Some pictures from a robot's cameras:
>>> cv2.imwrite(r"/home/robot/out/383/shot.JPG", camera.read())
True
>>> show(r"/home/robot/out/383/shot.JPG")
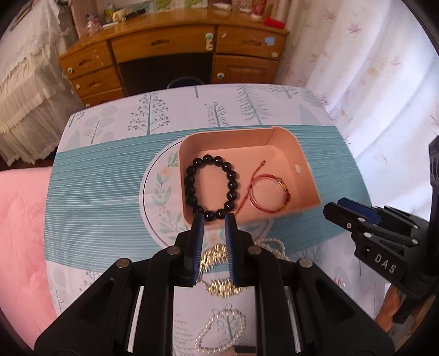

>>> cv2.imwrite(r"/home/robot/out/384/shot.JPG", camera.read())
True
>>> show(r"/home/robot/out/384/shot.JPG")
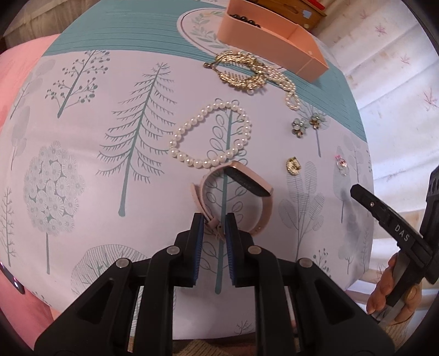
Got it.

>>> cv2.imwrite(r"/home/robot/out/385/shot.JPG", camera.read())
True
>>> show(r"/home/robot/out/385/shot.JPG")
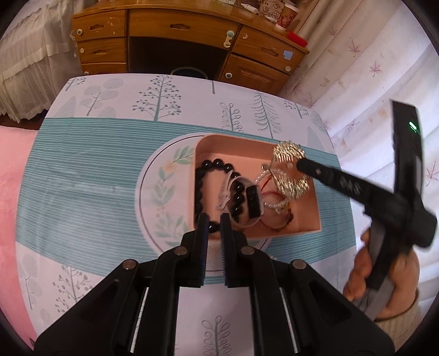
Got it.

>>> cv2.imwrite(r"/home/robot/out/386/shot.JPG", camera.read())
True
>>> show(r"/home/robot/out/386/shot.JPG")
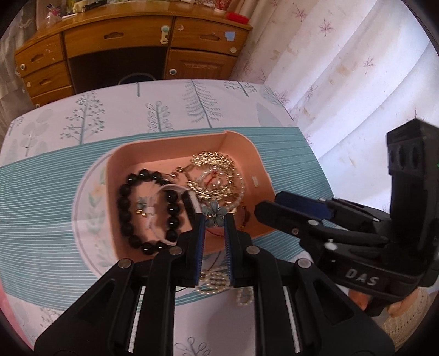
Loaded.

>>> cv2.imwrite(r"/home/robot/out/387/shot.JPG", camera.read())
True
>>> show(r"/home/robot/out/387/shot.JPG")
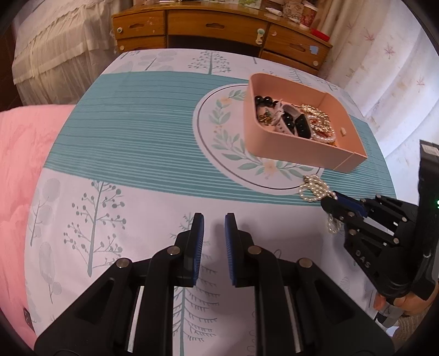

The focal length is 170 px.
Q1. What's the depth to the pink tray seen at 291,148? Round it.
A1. 0.18 m

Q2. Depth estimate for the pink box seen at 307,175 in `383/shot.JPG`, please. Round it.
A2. 0.22 m

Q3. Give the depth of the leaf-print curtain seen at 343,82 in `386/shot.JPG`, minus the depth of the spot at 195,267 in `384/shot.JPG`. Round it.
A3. 0.22 m

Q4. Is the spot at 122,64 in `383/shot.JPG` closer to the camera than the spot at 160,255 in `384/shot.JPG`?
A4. No

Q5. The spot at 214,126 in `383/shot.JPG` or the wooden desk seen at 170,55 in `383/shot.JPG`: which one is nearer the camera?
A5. The spot at 214,126 in `383/shot.JPG`

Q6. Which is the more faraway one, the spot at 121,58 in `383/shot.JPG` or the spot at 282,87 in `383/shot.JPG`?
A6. The spot at 121,58 in `383/shot.JPG`

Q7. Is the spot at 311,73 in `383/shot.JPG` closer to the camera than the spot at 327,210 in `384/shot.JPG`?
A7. No

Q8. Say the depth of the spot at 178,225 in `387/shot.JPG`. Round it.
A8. 0.15 m

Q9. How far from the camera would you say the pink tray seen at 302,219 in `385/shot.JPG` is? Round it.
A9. 0.24 m

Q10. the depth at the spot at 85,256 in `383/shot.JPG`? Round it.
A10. 0.18 m

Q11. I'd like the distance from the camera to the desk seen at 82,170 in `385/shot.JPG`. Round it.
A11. 0.19 m

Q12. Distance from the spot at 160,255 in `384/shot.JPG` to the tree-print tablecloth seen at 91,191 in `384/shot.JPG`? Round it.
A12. 0.09 m

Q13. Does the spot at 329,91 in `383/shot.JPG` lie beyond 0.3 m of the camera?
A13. Yes

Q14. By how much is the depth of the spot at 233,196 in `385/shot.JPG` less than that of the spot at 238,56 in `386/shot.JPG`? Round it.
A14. 0.48 m

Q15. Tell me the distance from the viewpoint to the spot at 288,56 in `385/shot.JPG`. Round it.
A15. 0.62 m

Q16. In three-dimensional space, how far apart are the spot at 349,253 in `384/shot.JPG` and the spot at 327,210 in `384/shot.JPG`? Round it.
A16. 0.11 m

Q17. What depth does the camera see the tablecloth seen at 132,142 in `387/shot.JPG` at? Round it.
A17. 0.19 m

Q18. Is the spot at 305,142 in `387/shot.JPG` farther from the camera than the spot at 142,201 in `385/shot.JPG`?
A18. No

